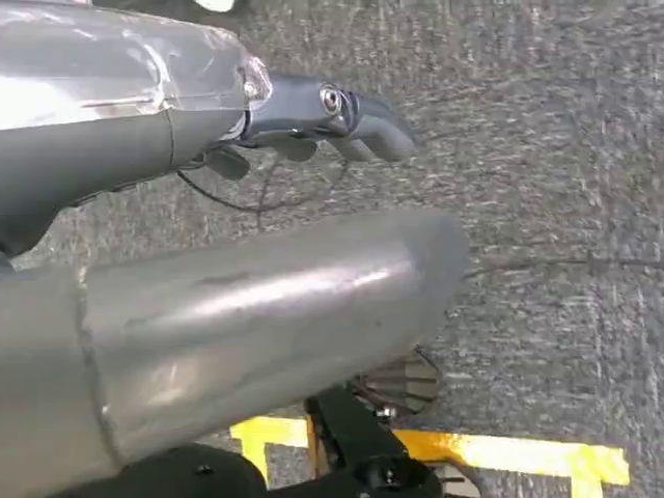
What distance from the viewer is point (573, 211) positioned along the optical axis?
0.43 m

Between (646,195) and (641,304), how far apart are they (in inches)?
3.97

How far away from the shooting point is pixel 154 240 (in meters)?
0.58

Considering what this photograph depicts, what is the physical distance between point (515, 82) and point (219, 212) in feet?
1.17

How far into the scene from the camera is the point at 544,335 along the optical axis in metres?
0.45

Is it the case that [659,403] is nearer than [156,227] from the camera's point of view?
Yes

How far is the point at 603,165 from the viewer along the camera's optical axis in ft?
1.39

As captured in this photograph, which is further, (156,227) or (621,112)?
(156,227)

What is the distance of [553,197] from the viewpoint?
1.432 ft

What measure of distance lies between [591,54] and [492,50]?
8.9 centimetres

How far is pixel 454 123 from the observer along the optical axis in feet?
1.51

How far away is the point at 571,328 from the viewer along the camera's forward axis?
1.435ft

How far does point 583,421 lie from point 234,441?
1.290 feet

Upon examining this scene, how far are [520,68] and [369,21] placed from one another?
0.537 feet

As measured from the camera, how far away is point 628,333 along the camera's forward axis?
1.388 ft

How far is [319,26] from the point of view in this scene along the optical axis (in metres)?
0.49

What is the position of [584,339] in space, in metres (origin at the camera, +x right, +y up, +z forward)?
(0.244, -0.088, 0.435)

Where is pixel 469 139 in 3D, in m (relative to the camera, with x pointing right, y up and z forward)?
(0.139, 0.111, 0.456)

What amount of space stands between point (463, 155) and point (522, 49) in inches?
4.47

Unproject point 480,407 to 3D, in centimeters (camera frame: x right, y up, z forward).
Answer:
(15.5, -16.6, 46.7)
